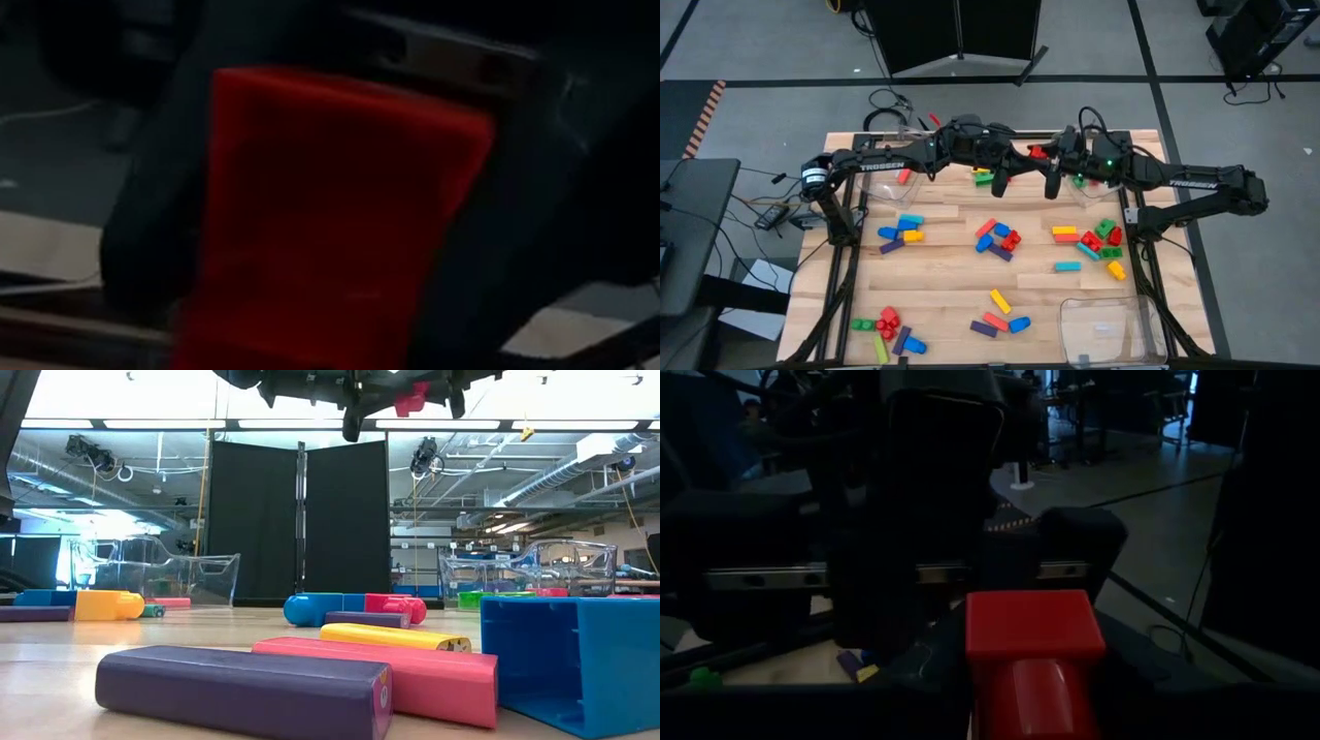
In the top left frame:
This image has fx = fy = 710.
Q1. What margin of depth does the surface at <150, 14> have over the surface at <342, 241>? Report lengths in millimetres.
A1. approx. 76 mm

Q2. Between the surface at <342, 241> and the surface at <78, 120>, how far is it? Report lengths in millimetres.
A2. approx. 2768 mm

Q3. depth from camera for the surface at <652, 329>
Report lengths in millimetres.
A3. approx. 537 mm

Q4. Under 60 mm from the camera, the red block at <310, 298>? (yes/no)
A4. no

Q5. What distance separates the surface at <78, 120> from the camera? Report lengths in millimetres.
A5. approx. 2680 mm

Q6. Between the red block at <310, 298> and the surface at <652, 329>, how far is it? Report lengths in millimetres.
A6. approx. 529 mm

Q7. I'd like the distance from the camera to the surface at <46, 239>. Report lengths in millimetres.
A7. approx. 637 mm

